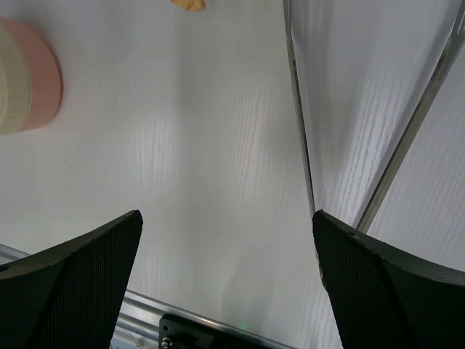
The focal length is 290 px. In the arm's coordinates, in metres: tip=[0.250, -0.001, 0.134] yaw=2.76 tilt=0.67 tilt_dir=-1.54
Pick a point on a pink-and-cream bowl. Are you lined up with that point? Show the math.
Pink-and-cream bowl: at (30, 73)
Spot straight below the gripper: (266, 165)
Error right in the image: about -0.222 m
Error up in the image: about 0.081 m
Image right, in the arm's axes = (cos(yaw), sin(yaw)) = (cos(2.76), sin(2.76)) = (-0.928, 0.372)
Image up, in the arm's axes = (-sin(yaw), cos(yaw)) = (-0.372, -0.928)
Move = error right * image right + error up * image up = -0.222 * (-0.928, 0.372) + 0.081 * (-0.372, -0.928) = (0.176, -0.158) m
Goal = tip + move = (0.250, -0.001) + (0.176, -0.158) = (0.426, -0.159) m
Distance to move = sqrt(0.176^2 + (-0.158)^2) = 0.237 m
Lined up (within 0.02 m)? 0.237 >= 0.02, so no
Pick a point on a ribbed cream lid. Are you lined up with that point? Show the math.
Ribbed cream lid: at (15, 81)
Spot straight below the gripper: (266, 165)
Error right in the image: about -0.224 m
Error up in the image: about 0.073 m
Image right, in the arm's axes = (cos(yaw), sin(yaw)) = (cos(2.76), sin(2.76)) = (-0.928, 0.372)
Image up, in the arm's axes = (-sin(yaw), cos(yaw)) = (-0.372, -0.928)
Move = error right * image right + error up * image up = -0.224 * (-0.928, 0.372) + 0.073 * (-0.372, -0.928) = (0.181, -0.151) m
Goal = tip + move = (0.250, -0.001) + (0.181, -0.151) = (0.431, -0.152) m
Distance to move = sqrt(0.181^2 + (-0.151)^2) = 0.236 m
Lined up (within 0.02 m)? 0.236 >= 0.02, so no
